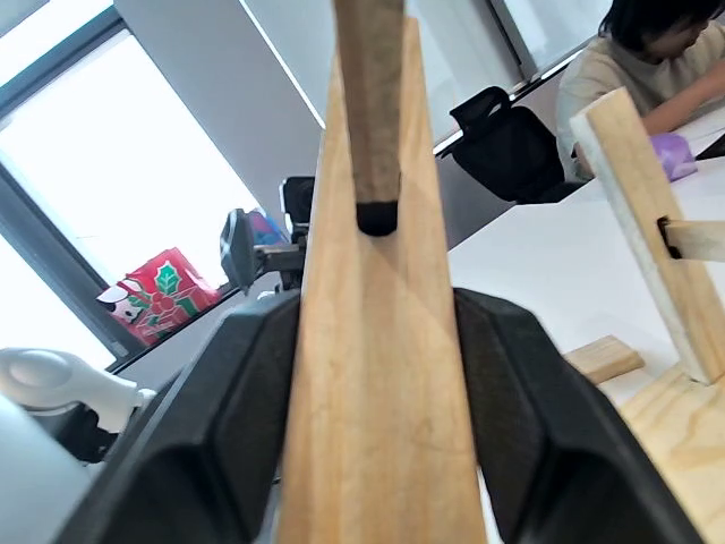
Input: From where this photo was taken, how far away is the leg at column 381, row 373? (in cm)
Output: 7.9 centimetres
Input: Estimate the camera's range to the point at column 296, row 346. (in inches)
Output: 3.3 inches
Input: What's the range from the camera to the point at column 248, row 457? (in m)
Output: 0.063 metres
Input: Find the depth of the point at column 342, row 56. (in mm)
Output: 58 millimetres
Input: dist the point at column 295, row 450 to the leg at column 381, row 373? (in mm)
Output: 25 millimetres
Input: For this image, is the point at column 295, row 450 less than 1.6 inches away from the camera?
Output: no
